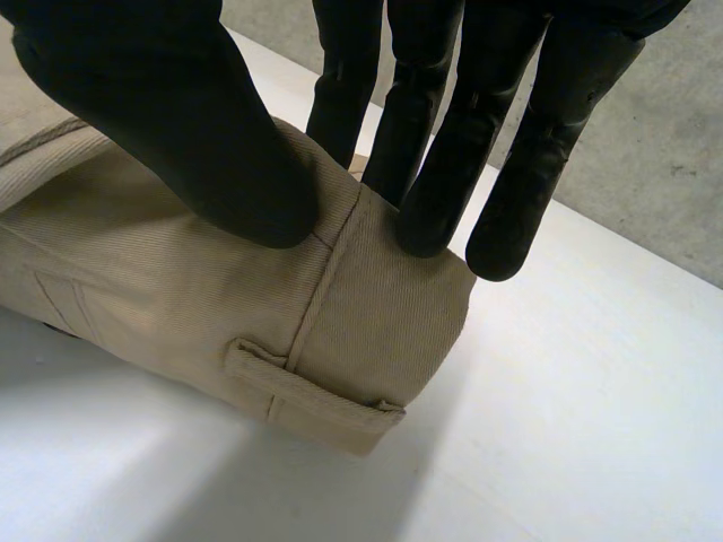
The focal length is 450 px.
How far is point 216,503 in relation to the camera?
0.153 m

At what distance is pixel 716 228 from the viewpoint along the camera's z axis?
57.0 centimetres

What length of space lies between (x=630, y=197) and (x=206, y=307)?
2.082 feet

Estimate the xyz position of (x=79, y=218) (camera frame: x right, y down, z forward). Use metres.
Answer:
(-0.084, -0.015, 0.133)

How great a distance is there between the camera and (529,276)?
1.299ft

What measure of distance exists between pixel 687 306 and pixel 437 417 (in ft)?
1.359

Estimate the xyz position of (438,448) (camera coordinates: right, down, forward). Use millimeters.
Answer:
(38, 86, 209)

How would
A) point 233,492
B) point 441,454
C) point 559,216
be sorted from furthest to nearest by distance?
point 559,216
point 441,454
point 233,492

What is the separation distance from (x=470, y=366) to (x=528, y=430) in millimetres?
47

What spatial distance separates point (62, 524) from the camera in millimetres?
132

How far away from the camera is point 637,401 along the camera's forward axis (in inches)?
11.68

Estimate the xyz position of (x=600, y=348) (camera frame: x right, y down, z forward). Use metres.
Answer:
(0.184, 0.061, 0.335)

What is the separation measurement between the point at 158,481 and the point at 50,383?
2.20 inches

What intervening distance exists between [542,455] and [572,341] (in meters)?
0.124

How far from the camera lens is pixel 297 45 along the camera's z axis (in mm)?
749

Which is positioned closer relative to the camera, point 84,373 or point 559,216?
point 84,373

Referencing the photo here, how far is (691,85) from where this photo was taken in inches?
20.88

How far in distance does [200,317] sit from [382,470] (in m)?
0.105

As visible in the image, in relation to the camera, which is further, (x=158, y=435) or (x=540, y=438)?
(x=540, y=438)

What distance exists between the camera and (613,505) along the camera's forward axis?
0.222 meters

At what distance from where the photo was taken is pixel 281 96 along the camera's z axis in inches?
23.19

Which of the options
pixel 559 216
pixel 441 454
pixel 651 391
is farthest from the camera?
pixel 559 216

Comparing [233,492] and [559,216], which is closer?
[233,492]
